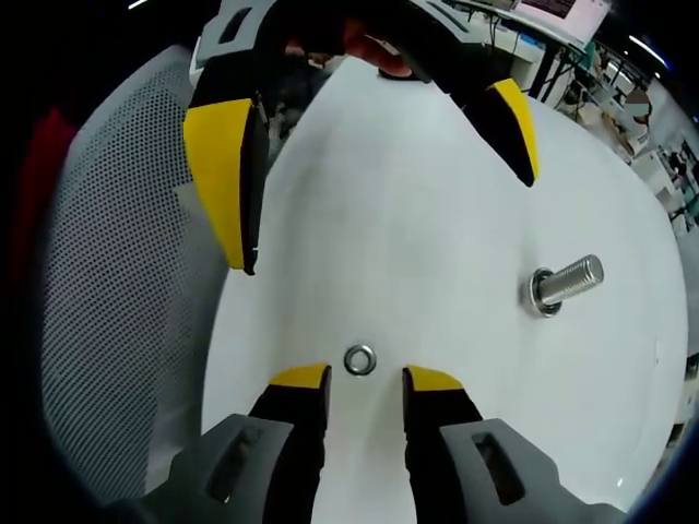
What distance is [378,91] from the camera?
0.24 m

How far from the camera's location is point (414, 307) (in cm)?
14.4

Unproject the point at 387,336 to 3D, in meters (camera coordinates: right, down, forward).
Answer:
(0.018, 0.043, 0.138)

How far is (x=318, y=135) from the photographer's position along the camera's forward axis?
20.6 cm

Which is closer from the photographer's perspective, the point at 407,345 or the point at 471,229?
the point at 407,345

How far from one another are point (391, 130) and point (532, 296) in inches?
7.75

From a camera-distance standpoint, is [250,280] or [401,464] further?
[250,280]

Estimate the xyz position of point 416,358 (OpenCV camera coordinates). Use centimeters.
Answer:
(3.6, 5.6, 13.3)

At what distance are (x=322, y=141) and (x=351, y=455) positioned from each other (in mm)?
262

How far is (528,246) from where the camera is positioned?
6.13 inches

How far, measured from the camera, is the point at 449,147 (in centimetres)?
19.4

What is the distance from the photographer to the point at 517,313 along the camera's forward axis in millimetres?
138

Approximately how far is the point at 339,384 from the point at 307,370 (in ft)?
0.15

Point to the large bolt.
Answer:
(563,284)

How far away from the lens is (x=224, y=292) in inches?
6.02

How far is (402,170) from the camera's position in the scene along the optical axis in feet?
0.60

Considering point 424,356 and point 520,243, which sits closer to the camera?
point 424,356

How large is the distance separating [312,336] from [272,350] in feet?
0.10
